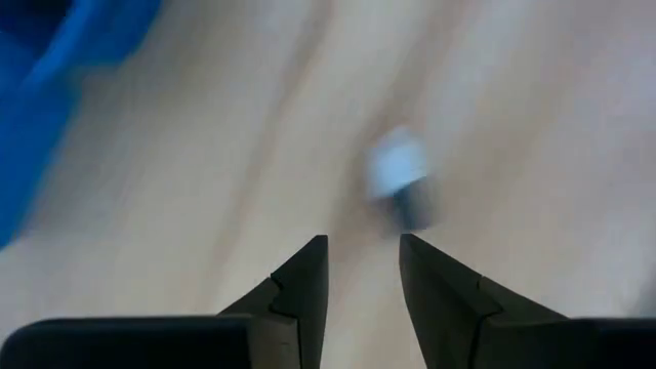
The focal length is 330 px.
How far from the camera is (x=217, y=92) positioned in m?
0.158

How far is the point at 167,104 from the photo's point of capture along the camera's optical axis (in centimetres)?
15.9

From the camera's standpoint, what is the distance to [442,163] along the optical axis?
0.162 m

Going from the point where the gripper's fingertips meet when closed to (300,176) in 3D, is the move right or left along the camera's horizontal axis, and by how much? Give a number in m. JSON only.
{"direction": "left", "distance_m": 0.025}

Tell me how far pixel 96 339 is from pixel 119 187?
0.515 ft

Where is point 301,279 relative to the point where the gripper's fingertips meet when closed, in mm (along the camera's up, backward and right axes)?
(-1, 36, -17)

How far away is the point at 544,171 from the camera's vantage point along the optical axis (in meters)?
0.162

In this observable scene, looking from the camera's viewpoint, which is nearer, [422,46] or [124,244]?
[422,46]

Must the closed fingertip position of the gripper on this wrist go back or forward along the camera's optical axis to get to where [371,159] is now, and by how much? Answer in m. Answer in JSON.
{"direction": "forward", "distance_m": 0.053}

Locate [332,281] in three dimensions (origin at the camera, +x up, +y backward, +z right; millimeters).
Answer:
(-49, -176, 1)

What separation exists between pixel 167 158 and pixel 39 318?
12.2 centimetres

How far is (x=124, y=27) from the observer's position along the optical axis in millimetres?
130

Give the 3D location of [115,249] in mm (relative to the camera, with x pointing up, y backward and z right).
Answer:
(-33, -175, -115)

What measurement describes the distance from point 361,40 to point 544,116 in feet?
0.310

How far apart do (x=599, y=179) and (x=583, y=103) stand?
0.128 ft

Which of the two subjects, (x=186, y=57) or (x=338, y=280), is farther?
(x=338, y=280)

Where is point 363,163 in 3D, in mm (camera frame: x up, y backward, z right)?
(12, -163, 16)

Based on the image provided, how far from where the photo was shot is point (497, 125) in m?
0.158

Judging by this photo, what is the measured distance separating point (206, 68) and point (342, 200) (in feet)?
0.298

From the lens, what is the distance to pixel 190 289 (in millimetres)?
178

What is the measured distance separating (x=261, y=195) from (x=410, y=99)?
3.39 inches

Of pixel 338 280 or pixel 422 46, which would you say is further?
pixel 338 280

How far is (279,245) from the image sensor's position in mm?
172

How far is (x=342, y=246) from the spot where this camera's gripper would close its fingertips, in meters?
0.063

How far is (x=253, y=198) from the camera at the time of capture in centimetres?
16.8
